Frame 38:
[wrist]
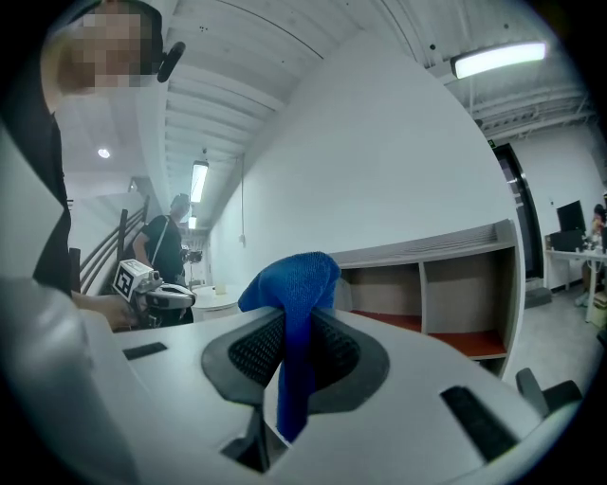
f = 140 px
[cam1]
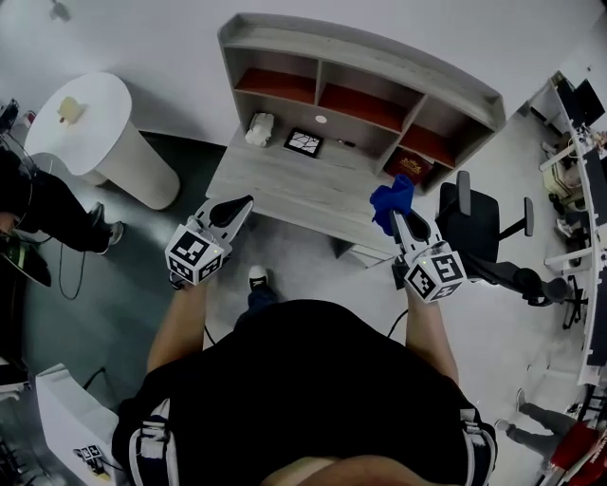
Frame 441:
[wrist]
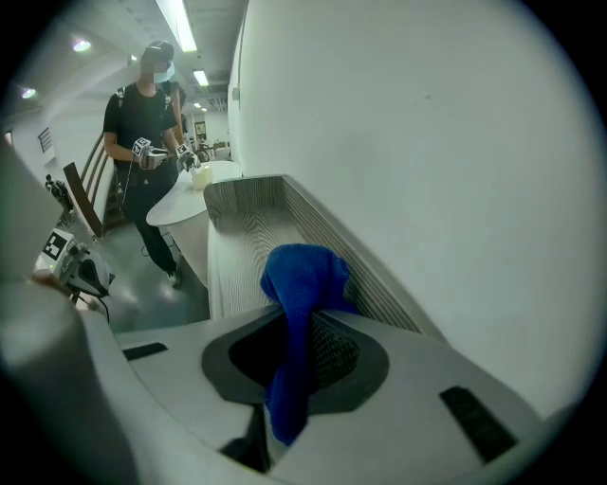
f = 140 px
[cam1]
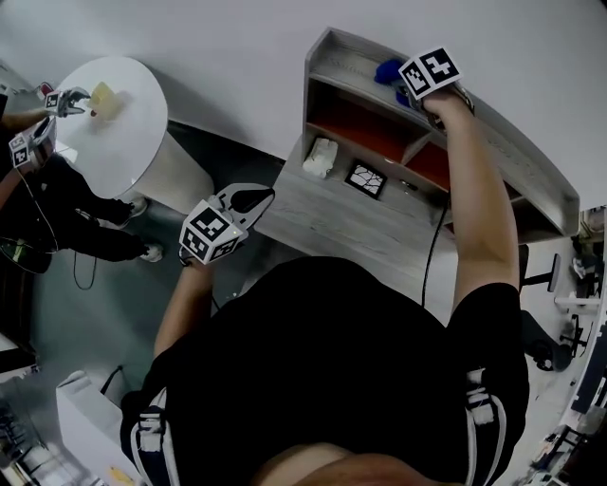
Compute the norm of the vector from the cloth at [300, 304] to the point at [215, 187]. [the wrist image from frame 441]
It's about 19.4 centimetres.
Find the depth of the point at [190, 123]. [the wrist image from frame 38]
The depth is 116.1 centimetres.
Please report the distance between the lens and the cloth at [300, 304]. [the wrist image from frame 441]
The cloth at [300, 304] sits about 9.5 centimetres away.
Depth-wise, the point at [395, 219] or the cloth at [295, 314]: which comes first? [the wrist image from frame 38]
The cloth at [295, 314] is the nearer one.
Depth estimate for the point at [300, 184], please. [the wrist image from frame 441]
19.3 centimetres or so.
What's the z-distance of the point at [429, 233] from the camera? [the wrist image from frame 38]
37.9 centimetres from the camera.
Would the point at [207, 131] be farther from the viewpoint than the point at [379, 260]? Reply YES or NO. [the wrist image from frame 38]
YES
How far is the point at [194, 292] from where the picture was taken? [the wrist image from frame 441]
I'd estimate 99.5 centimetres.
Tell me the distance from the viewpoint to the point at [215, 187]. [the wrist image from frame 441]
Maybe 18.4 centimetres.
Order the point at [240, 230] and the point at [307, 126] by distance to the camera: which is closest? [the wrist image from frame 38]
Should be the point at [307, 126].
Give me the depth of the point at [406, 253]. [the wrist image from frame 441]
7.8 centimetres.
